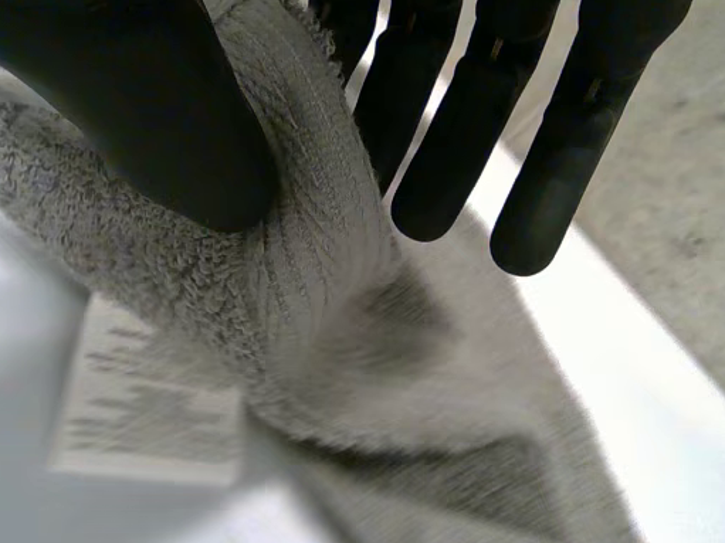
Q: How far does the surface at column 685, row 36 sit from the surface at column 683, row 389 (mm)?
A: 326
Q: How far away does the surface at column 687, row 237 sit from the point where this was shot (mm)?
A: 545
Q: Guess how far the surface at column 685, row 36 is from the lens. (Unit: mm)
A: 520
Q: Find the depth of the surface at column 661, row 189. (Unit: mm)
A: 551
Q: does the camera sit more than 200 mm from the surface at column 64, row 410
A: No
